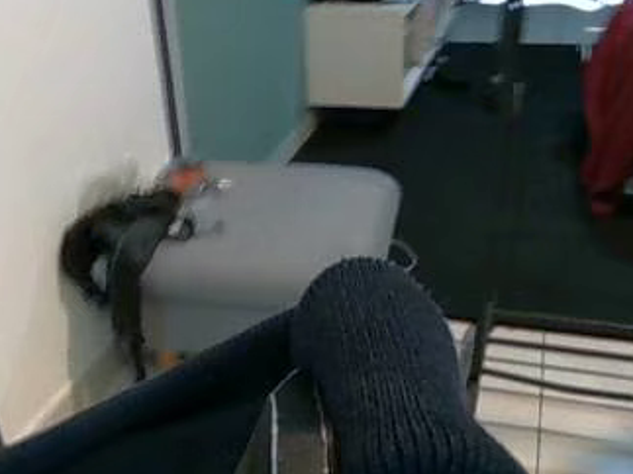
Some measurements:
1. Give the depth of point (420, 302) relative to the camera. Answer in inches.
roughly 4.1in
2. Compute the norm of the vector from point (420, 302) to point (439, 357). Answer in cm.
roughly 1.4cm
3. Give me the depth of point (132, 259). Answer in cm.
roughly 119.3cm
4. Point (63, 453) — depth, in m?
roughly 0.122m
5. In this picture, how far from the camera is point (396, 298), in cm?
roughly 10.2cm
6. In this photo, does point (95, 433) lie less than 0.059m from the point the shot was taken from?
no
